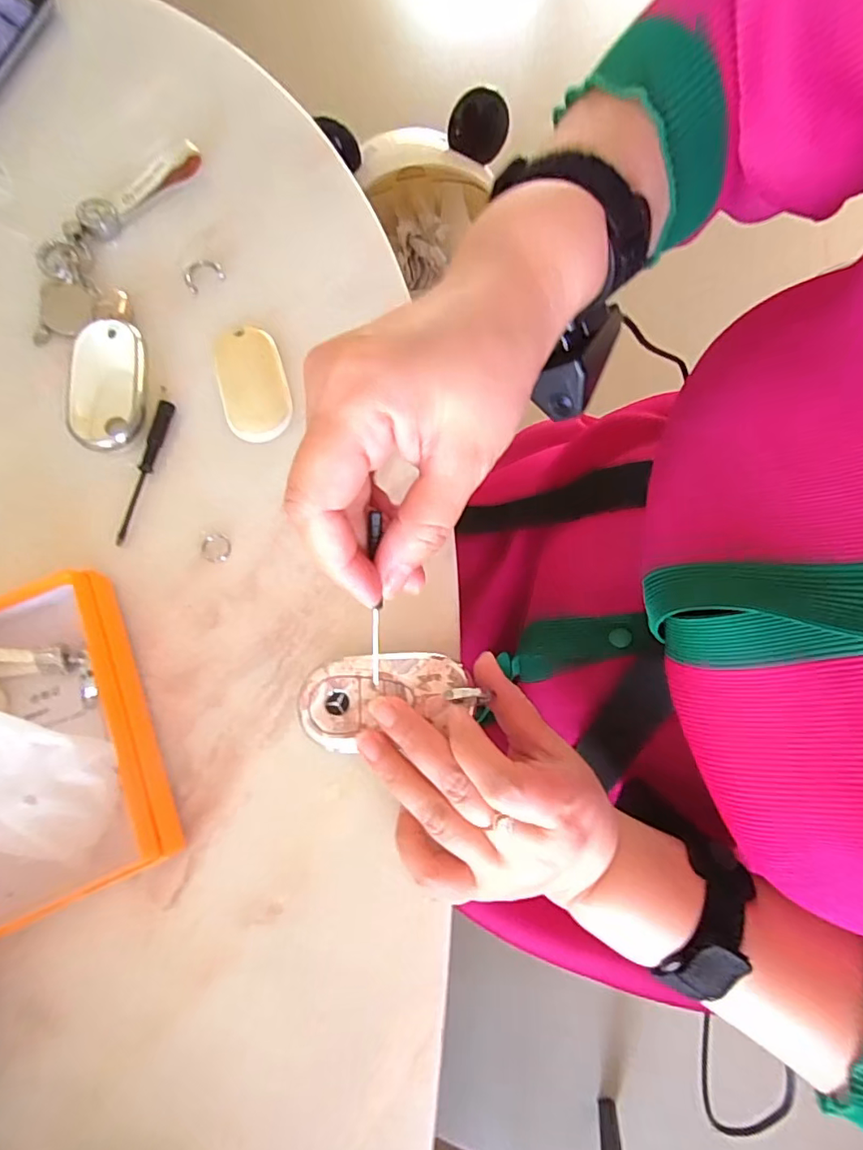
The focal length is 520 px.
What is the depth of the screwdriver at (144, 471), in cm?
29.5
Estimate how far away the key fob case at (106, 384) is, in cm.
30.5
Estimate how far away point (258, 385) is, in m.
0.31
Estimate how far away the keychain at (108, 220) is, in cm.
33.9
